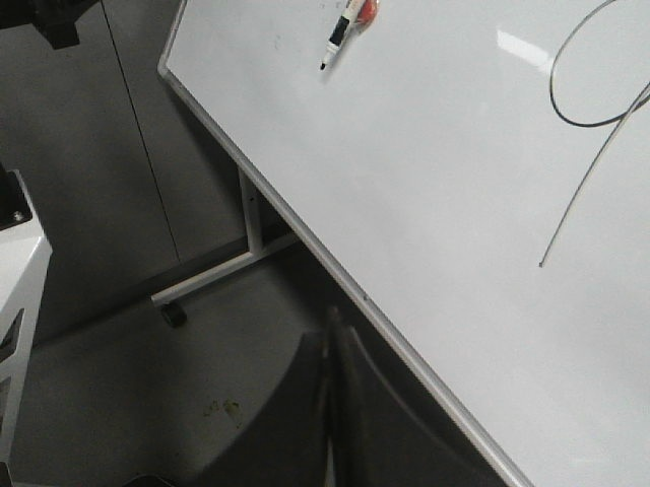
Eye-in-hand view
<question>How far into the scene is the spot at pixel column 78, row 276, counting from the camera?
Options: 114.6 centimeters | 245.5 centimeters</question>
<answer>114.6 centimeters</answer>
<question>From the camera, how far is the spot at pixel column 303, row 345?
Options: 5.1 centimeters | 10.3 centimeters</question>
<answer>10.3 centimeters</answer>
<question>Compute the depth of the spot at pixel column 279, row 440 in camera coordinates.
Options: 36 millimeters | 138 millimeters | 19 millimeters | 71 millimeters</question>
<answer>71 millimeters</answer>
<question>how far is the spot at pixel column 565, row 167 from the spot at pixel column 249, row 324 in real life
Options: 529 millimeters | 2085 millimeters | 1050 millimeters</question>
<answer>1050 millimeters</answer>
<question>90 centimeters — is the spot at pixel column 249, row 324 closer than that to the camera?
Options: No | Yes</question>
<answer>No</answer>
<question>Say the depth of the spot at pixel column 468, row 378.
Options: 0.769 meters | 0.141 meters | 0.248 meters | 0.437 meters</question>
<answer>0.437 meters</answer>
